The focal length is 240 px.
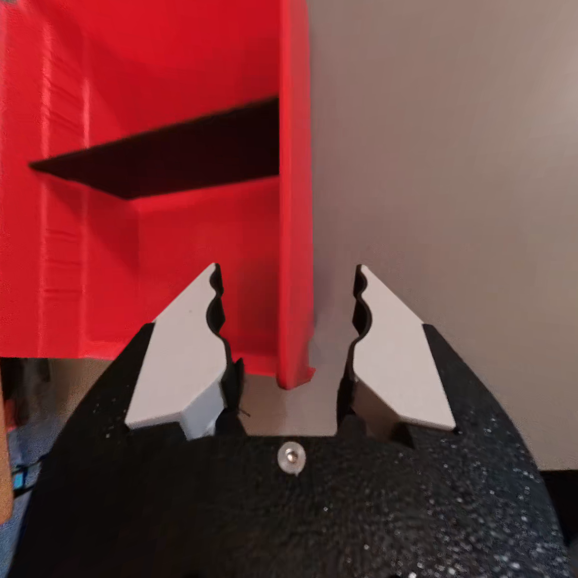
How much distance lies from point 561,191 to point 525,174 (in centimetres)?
2.1

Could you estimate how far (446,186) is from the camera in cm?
16.6

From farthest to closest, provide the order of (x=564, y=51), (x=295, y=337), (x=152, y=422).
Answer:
(x=564, y=51) → (x=295, y=337) → (x=152, y=422)

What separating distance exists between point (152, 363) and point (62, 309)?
0.18m

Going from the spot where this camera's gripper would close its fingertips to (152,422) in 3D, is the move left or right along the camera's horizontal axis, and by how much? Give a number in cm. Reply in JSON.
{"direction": "left", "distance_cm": 3.3}

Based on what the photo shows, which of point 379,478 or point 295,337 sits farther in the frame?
point 295,337

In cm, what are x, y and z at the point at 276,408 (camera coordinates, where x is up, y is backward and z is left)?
(-9.9, -20.2, 1.1)

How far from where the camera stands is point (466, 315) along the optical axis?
160mm

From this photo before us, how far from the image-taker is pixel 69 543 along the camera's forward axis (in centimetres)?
4.2

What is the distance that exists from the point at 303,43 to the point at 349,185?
88 mm

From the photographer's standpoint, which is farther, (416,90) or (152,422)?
(416,90)

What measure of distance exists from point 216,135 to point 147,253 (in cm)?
15.2

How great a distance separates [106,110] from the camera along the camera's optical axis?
0.22 m

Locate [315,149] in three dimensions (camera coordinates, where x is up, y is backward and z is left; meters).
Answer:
(0.114, -0.198, -0.021)

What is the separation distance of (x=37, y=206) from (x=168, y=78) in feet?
0.49

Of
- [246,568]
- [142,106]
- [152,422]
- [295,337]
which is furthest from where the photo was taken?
[142,106]

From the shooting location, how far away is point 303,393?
194 millimetres

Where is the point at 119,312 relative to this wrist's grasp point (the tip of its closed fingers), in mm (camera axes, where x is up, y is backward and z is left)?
(-38, -78, 161)

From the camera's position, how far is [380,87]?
0.18 meters

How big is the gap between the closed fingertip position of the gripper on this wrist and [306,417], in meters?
0.12

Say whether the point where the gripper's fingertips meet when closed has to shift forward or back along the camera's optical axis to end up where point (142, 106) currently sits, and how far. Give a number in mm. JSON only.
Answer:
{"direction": "forward", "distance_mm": 80}

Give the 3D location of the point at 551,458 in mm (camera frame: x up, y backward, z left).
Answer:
(-100, -143, -154)

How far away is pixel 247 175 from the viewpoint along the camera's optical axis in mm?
199

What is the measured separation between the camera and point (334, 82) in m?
0.20

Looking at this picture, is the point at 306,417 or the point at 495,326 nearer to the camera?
the point at 495,326

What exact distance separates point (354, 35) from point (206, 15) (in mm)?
112

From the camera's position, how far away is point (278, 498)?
4.4 cm
